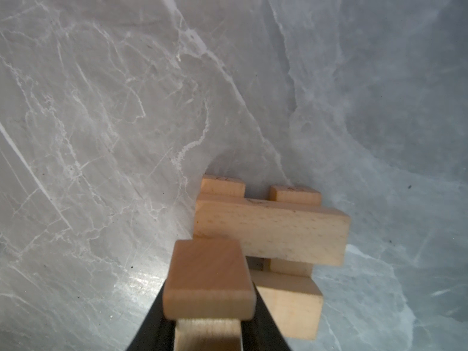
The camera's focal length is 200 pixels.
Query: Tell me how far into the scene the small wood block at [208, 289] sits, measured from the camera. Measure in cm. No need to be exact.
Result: ~6 centimeters.
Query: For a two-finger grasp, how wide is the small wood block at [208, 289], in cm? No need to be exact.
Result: ~3 centimeters.
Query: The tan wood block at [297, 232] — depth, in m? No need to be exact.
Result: ~0.10 meters.
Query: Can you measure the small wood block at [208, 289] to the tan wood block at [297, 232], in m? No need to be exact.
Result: ~0.06 meters.
